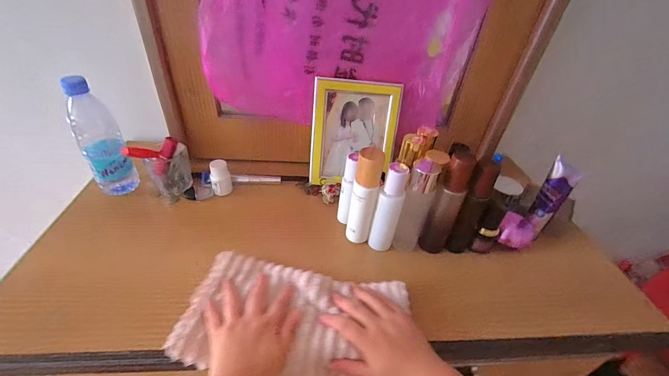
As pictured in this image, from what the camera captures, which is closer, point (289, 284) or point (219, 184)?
point (289, 284)

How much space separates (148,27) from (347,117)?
36.8cm

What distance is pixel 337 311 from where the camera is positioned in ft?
1.369

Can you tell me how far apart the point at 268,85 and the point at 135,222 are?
34.6 cm

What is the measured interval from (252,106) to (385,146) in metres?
0.272

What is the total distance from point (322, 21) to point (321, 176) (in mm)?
286

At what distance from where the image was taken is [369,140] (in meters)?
0.629

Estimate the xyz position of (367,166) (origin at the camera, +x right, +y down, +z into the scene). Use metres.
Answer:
(0.047, -0.032, 0.442)

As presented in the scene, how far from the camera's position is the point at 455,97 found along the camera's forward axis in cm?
63.8

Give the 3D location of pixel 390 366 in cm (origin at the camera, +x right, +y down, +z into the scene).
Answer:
(6.8, 21.6, 37.0)

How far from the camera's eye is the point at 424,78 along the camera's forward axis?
58.7cm

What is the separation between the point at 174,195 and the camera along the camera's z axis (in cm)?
58.9

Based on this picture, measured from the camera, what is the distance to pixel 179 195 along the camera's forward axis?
0.592 m

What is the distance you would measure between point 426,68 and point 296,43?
0.804ft

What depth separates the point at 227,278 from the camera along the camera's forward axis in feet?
1.461

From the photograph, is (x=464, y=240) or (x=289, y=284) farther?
(x=464, y=240)

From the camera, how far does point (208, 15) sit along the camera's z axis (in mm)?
442

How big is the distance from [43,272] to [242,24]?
473 mm

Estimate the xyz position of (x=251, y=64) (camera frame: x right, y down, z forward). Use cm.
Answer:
(-14.2, -21.1, 52.1)

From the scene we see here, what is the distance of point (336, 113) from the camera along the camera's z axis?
0.607 meters

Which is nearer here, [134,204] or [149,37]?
[149,37]

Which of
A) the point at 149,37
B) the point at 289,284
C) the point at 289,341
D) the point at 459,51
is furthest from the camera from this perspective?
the point at 459,51

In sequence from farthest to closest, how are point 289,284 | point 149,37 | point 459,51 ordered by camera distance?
point 459,51 > point 149,37 > point 289,284
